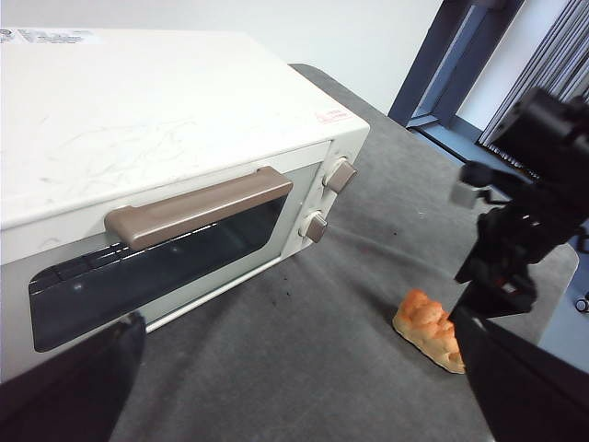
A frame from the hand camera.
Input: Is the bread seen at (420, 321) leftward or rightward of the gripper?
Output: right
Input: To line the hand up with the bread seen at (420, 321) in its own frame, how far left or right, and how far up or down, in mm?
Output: 135mm right / 206mm down
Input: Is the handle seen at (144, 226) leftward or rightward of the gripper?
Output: left
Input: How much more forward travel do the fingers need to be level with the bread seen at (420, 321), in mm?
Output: roughly 306mm
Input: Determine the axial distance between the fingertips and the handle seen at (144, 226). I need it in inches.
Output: roughly 4.5in
